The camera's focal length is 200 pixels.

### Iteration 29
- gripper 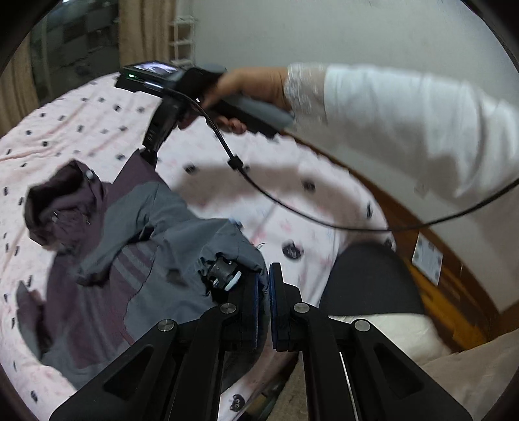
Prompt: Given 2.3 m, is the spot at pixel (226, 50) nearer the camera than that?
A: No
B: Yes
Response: B

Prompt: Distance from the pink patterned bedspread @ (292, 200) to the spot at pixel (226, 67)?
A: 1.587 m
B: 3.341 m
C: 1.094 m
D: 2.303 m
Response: A

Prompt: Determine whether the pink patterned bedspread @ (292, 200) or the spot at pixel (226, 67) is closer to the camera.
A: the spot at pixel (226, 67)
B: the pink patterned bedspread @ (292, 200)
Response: B


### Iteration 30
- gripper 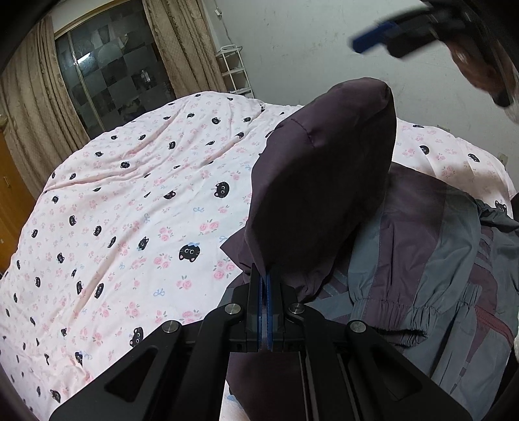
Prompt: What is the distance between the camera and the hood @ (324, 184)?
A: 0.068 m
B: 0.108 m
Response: B


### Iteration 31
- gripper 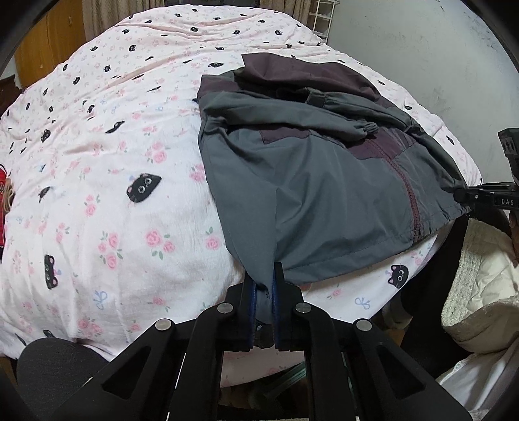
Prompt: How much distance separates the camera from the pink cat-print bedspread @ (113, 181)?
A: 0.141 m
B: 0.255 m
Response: A

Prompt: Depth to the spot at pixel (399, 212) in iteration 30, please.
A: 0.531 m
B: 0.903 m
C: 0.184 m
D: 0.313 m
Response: C


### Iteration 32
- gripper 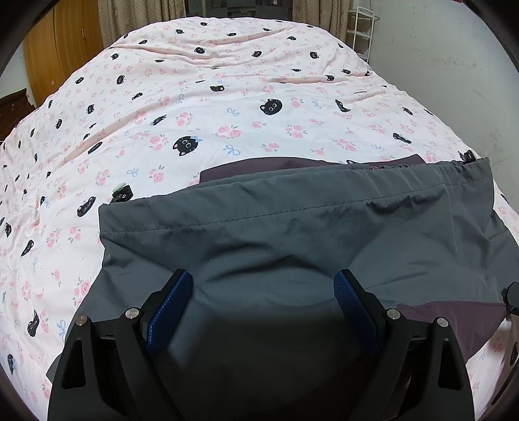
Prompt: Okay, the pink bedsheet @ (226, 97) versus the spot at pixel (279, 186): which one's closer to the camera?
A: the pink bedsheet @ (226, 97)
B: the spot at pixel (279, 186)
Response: B

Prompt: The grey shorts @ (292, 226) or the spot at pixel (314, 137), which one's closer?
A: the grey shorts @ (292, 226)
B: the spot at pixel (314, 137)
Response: A

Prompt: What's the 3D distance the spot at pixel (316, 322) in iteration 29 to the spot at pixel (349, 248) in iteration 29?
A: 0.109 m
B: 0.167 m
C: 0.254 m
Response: C

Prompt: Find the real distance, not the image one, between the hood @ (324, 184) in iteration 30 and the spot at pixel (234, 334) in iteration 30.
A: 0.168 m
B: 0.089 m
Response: B

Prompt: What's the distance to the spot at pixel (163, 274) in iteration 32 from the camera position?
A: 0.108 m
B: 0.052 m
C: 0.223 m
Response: A

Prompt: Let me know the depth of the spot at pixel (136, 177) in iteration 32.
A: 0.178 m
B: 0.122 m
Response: A

